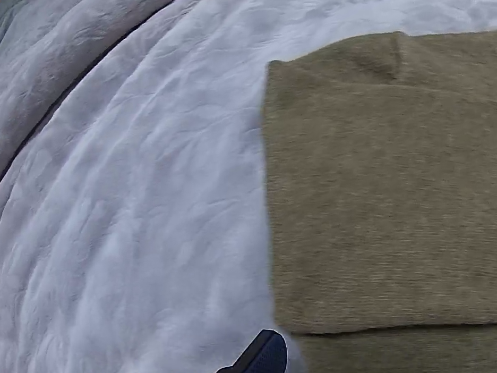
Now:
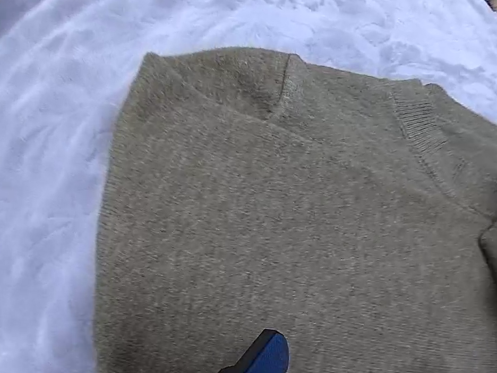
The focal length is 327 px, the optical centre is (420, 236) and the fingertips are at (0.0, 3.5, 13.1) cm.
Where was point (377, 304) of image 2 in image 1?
out of view
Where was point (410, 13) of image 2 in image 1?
out of view
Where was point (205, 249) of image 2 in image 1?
[370, 189]
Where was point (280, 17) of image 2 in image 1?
[370, 10]
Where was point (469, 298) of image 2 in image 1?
out of view
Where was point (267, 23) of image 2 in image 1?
[362, 17]
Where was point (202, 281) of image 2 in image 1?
[372, 214]
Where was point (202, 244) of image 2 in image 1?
[366, 185]
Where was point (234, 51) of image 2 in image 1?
[345, 42]
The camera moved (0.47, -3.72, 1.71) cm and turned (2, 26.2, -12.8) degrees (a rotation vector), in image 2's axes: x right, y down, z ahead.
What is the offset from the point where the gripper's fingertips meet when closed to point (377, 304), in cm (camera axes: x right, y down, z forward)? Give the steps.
Match in image 1: out of view, so can't triangulate
Depth ≈ 15.7 cm
Right of the camera = (x − centre x) × depth ÷ focal length = (377 − 420) × 15.7 ÷ 327 = -2.1 cm
Down from the camera = (y − centre y) × depth ÷ focal length = (304 − 236) × 15.7 ÷ 327 = 3.3 cm
Offset = (right, down, depth) − fingertips = (-2.1, 3.3, 15.7) − (0.0, 3.5, 13.1) = (-2.1, -0.2, 2.6) cm
Would closing now pinch that exact spot? no
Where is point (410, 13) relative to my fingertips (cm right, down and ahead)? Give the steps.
Match in image 1: out of view, so can't triangulate
Depth ≈ 25.1 cm
Right of the camera ≈ -0.9 cm
Down from the camera ≈ -20.7 cm
Offset = (right, down, depth) − fingertips = (-0.9, -20.7, 25.1) − (0.0, 3.5, 13.1) = (-0.9, -24.2, 12.0) cm
Would closing now pinch that exact spot? no
